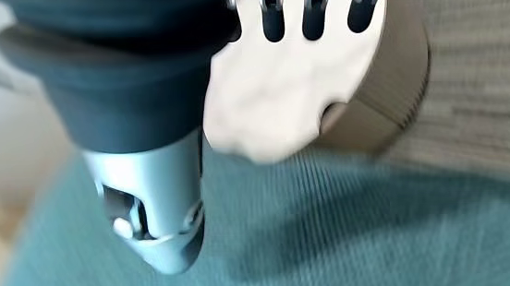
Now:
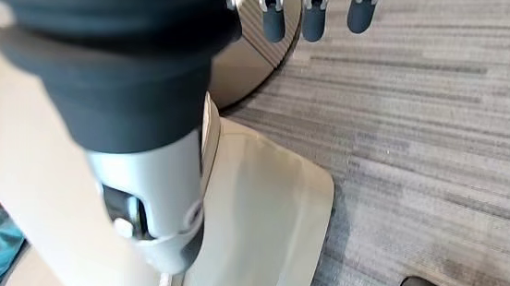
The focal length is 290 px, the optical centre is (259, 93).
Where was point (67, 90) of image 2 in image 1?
on the gripper
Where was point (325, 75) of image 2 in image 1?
[492, 129]
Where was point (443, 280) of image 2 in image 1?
out of view
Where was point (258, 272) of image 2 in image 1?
out of view
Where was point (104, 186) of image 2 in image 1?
on the gripper
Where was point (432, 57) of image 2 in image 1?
out of view
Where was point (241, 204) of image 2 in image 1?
out of view
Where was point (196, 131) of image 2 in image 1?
on the gripper
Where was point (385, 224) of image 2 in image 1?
out of view
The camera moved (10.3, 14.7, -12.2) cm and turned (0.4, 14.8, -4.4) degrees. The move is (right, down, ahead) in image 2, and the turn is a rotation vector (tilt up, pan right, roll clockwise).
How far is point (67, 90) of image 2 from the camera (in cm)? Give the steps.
In image 1: it moves with the camera, so can't triangulate
Depth ≈ 4.9 cm
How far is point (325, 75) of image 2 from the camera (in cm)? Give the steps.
In image 1: (492, 129)
Lens distortion: small
With the camera's turn undone = (492, 129) rotated by (-0.4, -14.8, 4.4) degrees = (385, 138)
Parallax in y = 138 - 75 = 63 px
Pixels from centre = 138 - 93 = 45 px
Depth = (focal length × move down - pixels from centre × move ahead) / parallax = (290 × 14.7 - 45 × (-12.2)) / 63 = (4263 - (-549)) / 63 = 4812 / 63 = 76.4 cm
